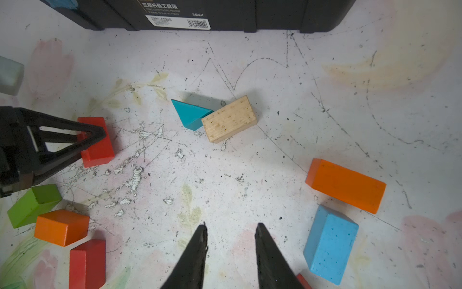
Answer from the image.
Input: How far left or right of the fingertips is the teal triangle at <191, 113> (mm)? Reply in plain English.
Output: The lateral offset of the teal triangle at <191, 113> from the gripper fingertips is 47 millimeters to the left.
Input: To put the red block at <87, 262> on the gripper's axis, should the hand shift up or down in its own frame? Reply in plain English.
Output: In the tool frame, pointing straight at the red block at <87, 262> requires the gripper to move down.
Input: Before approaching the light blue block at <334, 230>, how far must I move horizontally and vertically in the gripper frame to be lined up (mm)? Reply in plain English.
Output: In the end effector's frame, pointing the fingers straight at the light blue block at <334, 230> calls for a shift of 103 millimeters to the right and 55 millimeters down.
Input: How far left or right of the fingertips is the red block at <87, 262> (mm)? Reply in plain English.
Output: The lateral offset of the red block at <87, 262> from the gripper fingertips is 190 millimeters to the left.
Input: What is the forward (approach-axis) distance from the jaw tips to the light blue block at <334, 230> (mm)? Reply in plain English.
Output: The remaining forward travel before the fingers are even with the light blue block at <334, 230> is 44 millimeters.
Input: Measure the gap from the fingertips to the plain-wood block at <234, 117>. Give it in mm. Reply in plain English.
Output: Distance from the claw tips to the plain-wood block at <234, 117> is estimated at 119 millimeters.
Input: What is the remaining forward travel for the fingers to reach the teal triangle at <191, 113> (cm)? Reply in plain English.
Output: Along where the gripper points, the separation between its tips and the teal triangle at <191, 113> is 13 centimeters.
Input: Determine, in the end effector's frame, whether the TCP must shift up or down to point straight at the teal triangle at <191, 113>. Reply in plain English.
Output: In the gripper's frame, the vertical direction toward the teal triangle at <191, 113> is up.
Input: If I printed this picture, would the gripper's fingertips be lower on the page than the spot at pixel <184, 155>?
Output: Yes.
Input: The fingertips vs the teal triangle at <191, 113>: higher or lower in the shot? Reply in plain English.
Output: The fingertips are lower in the shot.
